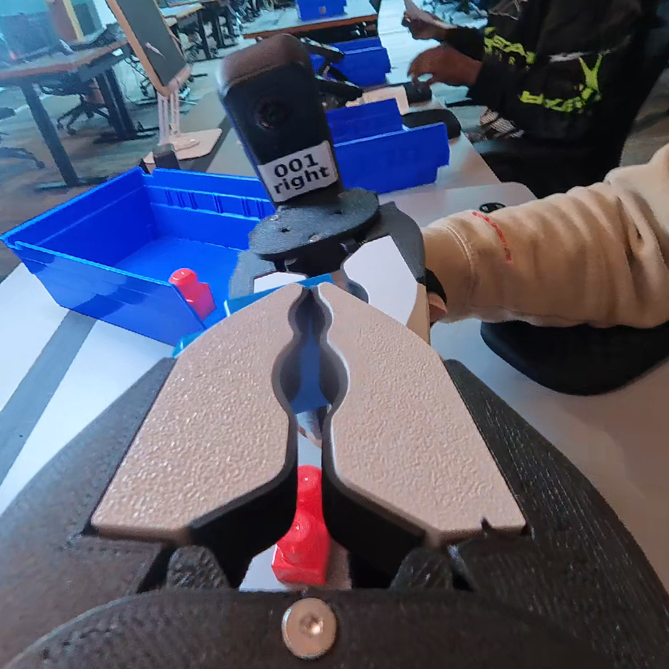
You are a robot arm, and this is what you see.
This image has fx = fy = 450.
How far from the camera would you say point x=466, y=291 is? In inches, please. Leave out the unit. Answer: 13.7
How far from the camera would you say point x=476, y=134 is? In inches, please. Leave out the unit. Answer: 44.0
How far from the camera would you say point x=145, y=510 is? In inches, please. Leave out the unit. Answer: 2.6
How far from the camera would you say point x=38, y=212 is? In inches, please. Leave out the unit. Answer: 110.2
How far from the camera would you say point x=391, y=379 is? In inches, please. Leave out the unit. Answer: 3.6
